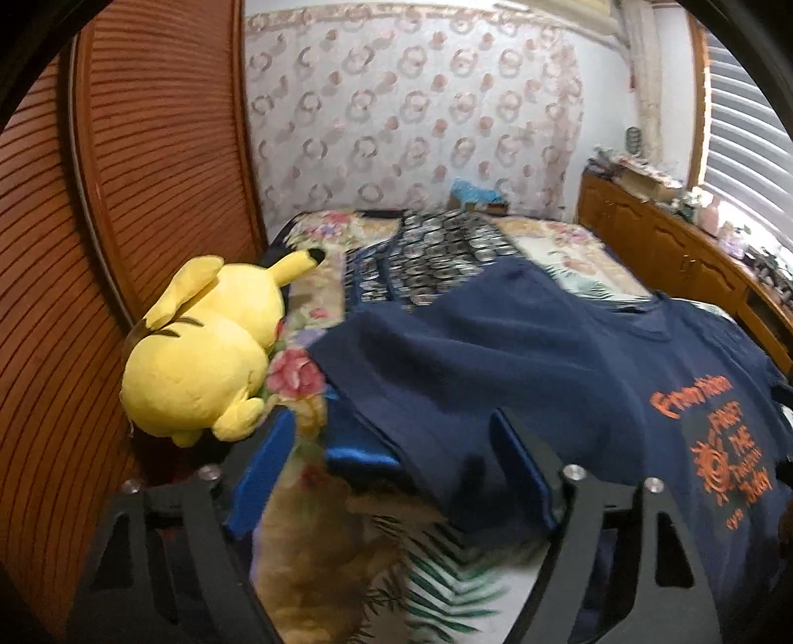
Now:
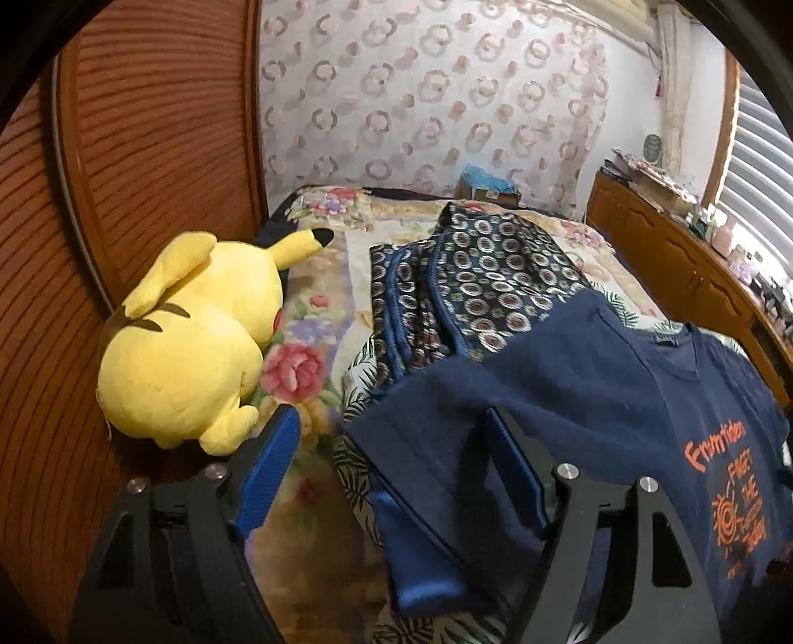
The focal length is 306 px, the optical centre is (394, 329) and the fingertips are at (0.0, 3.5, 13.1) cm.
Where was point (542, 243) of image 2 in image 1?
[484, 231]
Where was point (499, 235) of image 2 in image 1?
[446, 228]
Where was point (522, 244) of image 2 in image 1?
[463, 234]
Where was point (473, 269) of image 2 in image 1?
[420, 257]
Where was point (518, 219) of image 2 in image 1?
[466, 214]
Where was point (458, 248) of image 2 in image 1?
[408, 242]
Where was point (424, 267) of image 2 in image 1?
[381, 260]
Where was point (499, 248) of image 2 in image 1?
[445, 239]
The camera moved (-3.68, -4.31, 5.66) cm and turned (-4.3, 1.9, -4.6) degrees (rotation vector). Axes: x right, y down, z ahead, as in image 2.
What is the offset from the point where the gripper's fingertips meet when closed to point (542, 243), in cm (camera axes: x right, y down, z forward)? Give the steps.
In image 1: (484, 231)
Lens distortion: too large to triangulate
Estimated depth ≈ 24.3 cm
Right of the camera ≈ 13.3 cm
Down from the camera ≈ -7.7 cm
From the fingertips = (right, down, depth) - fingertips = (13.3, -7.7, 24.3) - (0.0, 3.5, 13.1) = (13.3, -11.2, 11.2) cm
Between the fingers? no
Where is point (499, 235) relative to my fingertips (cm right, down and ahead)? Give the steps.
In image 1: (446, 228)
Lens distortion: too large to triangulate
Estimated depth ≈ 24.1 cm
Right of the camera ≈ 9.0 cm
Down from the camera ≈ -8.0 cm
From the fingertips = (right, down, depth) - fingertips = (9.0, -8.0, 24.1) - (0.0, 3.5, 13.1) = (9.0, -11.5, 11.0) cm
Between the fingers? no
